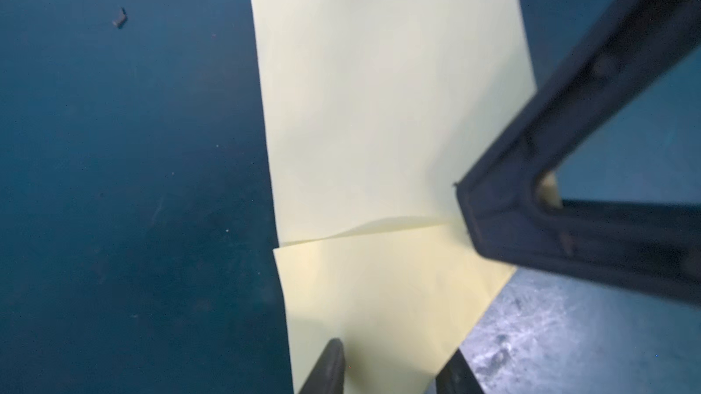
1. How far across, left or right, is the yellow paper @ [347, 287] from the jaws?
left by 14 millimetres
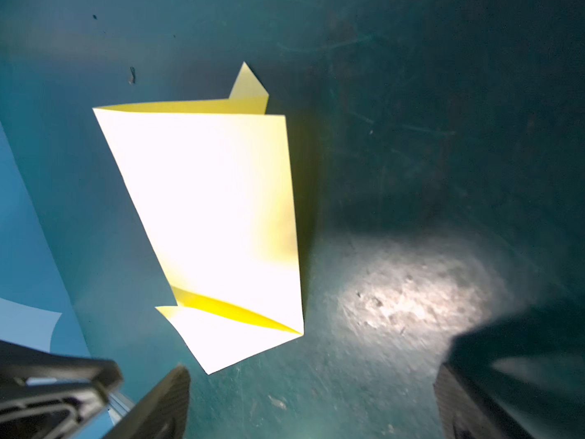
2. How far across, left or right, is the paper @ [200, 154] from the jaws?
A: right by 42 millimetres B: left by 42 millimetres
B
